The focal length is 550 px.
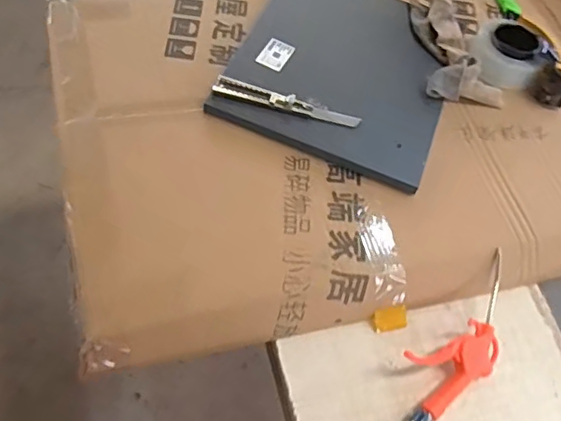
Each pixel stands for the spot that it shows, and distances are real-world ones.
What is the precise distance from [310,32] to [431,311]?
454 mm

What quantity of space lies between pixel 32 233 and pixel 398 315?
108.9 centimetres

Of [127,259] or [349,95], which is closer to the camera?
[127,259]

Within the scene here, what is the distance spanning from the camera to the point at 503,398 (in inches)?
26.69

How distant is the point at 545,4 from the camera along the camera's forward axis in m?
0.991

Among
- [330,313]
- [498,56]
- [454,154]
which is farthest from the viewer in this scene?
[498,56]

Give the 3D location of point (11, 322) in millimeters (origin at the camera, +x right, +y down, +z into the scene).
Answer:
(-635, 264, 1323)

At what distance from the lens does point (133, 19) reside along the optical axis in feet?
2.738

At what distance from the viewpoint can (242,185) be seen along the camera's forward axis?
0.720m

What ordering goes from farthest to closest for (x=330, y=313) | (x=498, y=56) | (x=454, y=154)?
(x=498, y=56)
(x=454, y=154)
(x=330, y=313)

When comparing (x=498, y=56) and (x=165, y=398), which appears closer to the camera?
(x=498, y=56)

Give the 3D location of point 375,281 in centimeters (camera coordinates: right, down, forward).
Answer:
(11.9, 8.8, 68.4)

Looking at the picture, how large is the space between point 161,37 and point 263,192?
11.92 inches

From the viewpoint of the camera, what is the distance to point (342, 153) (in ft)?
2.498

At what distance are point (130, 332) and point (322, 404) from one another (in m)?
0.241

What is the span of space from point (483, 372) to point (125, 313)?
1.441 feet

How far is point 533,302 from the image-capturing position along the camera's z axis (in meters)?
0.746

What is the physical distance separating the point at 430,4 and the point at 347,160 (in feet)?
1.103

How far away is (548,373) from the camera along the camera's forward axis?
70.2 cm

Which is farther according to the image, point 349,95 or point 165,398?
point 165,398

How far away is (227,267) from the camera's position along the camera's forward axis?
0.660 metres

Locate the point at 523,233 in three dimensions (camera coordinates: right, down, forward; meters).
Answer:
(0.328, 0.031, 0.732)

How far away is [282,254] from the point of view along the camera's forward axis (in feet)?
2.228
